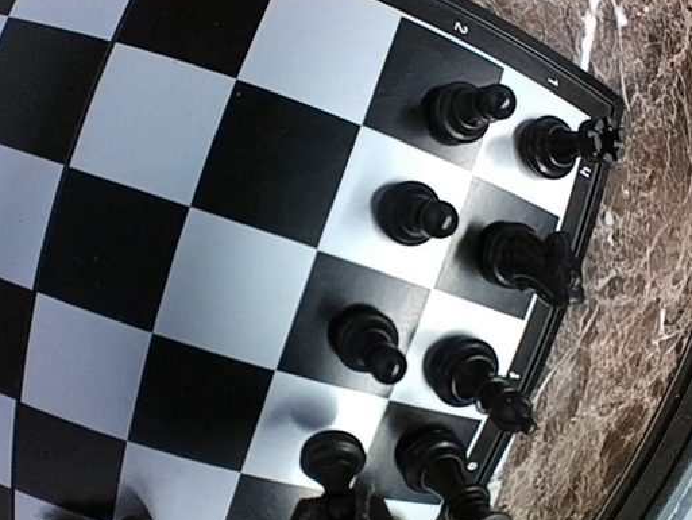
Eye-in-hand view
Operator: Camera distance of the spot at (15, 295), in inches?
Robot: 3.7
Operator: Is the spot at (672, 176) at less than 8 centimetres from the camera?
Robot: nope
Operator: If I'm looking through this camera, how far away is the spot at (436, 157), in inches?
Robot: 4.5
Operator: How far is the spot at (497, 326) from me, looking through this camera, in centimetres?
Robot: 12.4
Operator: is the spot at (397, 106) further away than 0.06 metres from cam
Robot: yep
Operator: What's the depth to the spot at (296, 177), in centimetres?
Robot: 10.6
